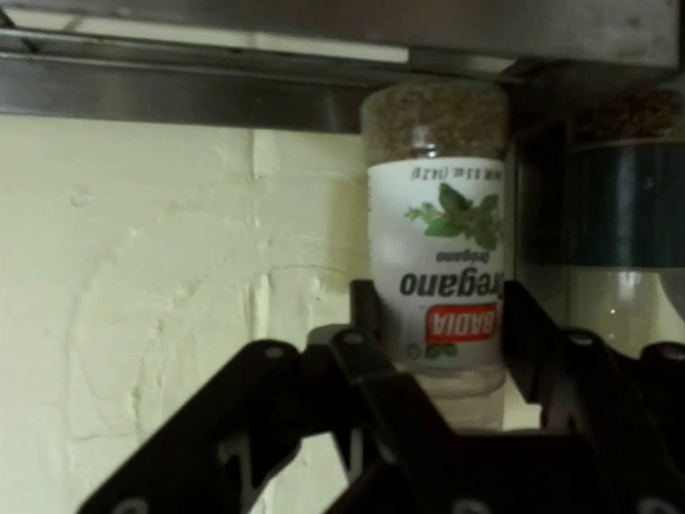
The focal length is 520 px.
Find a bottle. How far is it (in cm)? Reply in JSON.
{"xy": [433, 122], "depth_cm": 13.9}
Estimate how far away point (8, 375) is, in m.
0.166
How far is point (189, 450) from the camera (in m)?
0.089
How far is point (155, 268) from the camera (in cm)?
17.6
